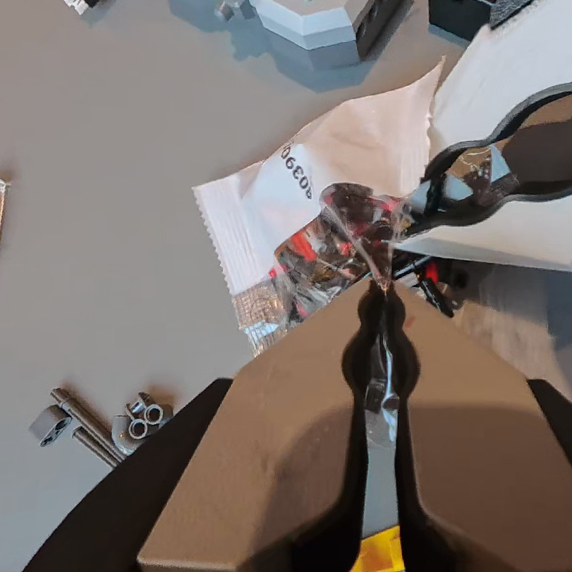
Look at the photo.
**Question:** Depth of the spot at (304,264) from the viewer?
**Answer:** 0.170 metres

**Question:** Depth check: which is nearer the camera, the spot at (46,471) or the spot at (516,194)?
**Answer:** the spot at (516,194)

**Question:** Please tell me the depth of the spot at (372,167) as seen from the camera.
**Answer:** 0.156 metres

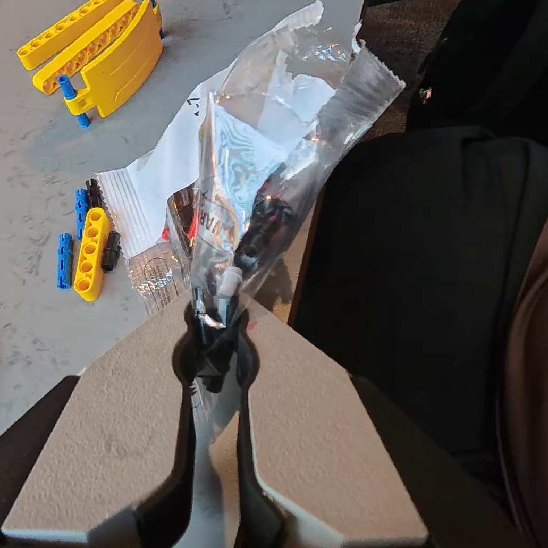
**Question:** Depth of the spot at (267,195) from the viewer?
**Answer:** 0.108 metres

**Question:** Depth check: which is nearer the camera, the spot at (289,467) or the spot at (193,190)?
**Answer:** the spot at (289,467)

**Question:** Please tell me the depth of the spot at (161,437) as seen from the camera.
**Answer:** 0.074 metres

